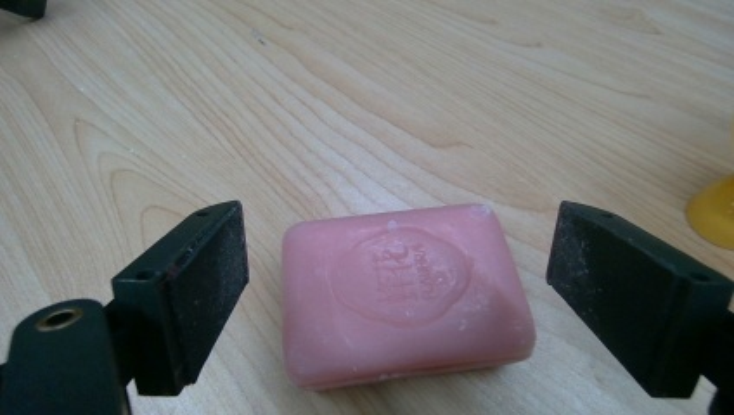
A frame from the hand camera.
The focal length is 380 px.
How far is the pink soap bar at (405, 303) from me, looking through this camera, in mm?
113
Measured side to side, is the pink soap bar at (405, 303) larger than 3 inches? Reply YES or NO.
NO
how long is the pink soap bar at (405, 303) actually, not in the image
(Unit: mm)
73
